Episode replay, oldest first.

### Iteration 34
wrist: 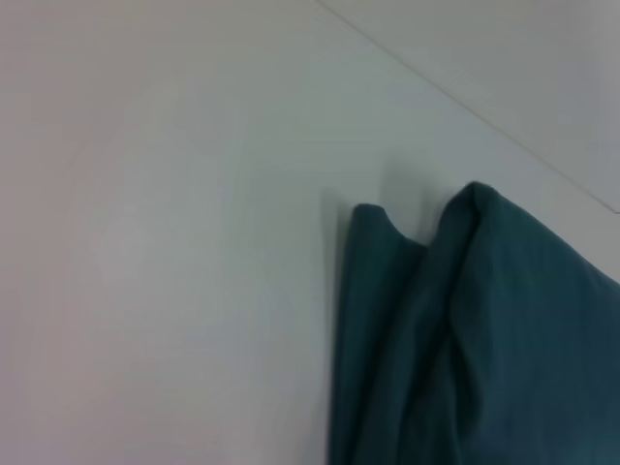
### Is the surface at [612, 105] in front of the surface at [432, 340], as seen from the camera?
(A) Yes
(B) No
(B)

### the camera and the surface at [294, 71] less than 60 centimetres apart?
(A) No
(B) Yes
(B)

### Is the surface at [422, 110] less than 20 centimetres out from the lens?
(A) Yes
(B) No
(B)


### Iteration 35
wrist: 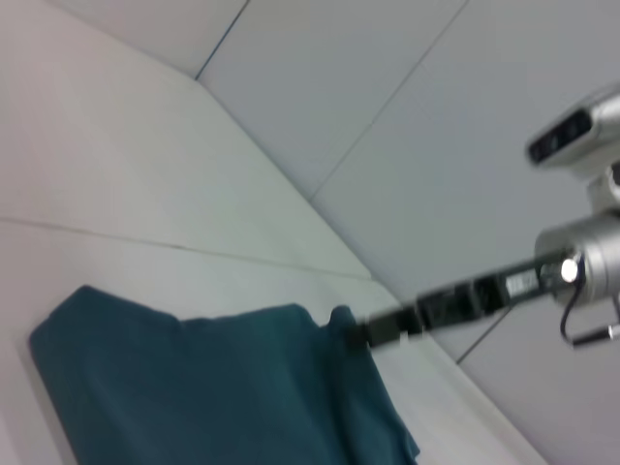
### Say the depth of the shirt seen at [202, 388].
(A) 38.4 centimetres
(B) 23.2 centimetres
(A)

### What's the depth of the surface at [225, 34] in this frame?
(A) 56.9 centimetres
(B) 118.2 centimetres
(B)

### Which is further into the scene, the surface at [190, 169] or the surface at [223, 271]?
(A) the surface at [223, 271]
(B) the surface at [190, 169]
(B)


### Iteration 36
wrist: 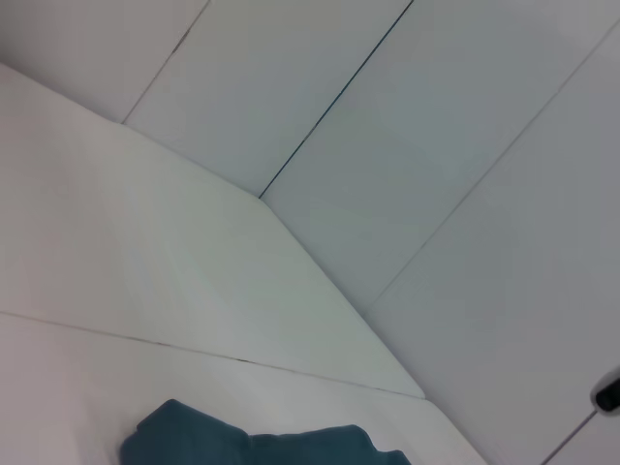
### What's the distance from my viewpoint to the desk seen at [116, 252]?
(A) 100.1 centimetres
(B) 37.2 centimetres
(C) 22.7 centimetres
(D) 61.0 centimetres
(D)

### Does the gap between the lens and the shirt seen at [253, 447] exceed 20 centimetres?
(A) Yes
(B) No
(A)

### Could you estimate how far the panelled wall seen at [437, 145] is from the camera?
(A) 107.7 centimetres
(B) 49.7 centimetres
(A)

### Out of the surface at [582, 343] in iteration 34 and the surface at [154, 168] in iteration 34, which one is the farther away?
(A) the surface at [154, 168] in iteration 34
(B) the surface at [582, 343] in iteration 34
(B)

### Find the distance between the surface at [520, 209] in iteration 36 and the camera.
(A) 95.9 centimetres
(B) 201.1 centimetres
(A)


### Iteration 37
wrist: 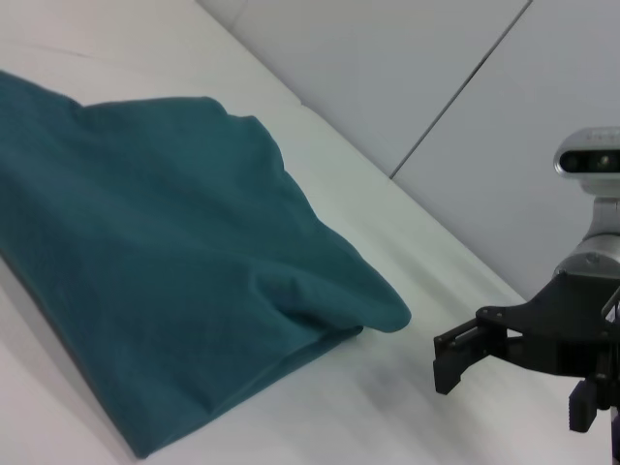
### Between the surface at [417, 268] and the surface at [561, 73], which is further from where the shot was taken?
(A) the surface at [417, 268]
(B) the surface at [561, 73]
(B)

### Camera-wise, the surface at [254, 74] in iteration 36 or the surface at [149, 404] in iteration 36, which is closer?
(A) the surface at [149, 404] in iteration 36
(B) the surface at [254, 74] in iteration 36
(A)

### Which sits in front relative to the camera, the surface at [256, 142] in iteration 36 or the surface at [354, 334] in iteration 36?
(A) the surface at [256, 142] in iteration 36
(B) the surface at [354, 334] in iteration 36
(B)

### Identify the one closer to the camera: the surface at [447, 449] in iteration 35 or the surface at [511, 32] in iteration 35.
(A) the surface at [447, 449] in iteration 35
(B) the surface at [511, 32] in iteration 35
(A)

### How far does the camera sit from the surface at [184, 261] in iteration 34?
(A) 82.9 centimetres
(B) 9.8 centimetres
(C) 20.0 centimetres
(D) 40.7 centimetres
(C)

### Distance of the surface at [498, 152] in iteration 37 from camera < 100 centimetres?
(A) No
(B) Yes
(B)

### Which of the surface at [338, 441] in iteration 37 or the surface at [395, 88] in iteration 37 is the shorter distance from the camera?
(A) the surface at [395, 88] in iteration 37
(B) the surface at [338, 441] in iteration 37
(B)

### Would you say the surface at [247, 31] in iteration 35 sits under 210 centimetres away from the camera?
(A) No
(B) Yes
(B)

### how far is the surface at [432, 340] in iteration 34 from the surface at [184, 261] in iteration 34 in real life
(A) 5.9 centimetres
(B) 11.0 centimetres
(B)

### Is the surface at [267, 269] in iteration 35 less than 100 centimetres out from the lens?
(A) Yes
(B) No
(A)

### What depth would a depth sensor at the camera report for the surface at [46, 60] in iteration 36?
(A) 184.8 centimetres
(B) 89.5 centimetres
(B)

